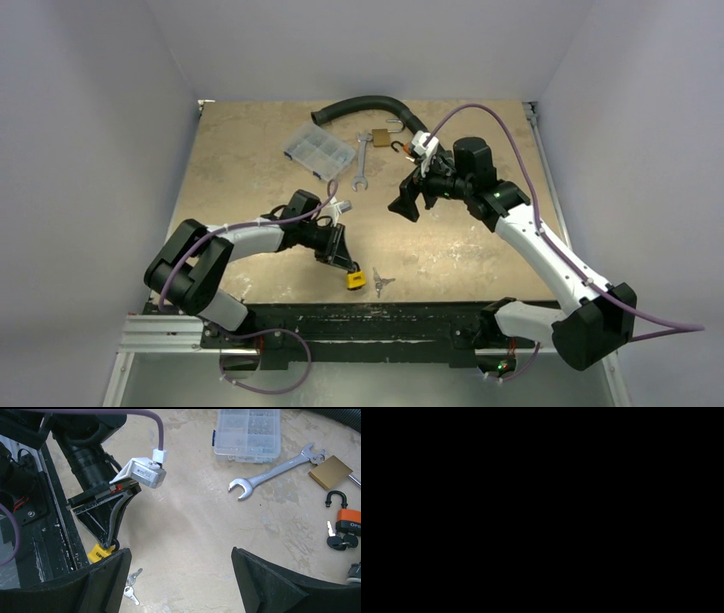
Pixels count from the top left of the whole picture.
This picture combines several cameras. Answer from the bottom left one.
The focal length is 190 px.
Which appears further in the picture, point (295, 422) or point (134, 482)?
point (295, 422)

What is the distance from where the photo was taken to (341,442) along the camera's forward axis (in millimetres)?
409

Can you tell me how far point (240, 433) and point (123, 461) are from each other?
0.930 ft

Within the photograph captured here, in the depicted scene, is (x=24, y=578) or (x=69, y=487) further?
(x=69, y=487)

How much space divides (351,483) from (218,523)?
0.285 metres

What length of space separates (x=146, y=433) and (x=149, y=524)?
250mm

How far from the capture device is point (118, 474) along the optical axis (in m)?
0.259

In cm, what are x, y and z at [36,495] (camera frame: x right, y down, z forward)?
(-35.8, -4.3, 44.4)

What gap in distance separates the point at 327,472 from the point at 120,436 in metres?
0.492

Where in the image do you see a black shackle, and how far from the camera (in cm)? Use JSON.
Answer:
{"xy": [344, 497], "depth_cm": 36.2}

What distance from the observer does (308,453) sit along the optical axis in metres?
0.399

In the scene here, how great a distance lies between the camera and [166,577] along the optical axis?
1.176 feet

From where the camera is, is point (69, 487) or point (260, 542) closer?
point (260, 542)

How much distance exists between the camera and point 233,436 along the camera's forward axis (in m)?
0.399

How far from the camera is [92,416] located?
22.1 centimetres

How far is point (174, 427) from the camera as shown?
18.79 inches

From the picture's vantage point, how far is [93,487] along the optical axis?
0.889 feet

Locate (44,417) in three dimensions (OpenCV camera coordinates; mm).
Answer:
(-175, -121, 230)
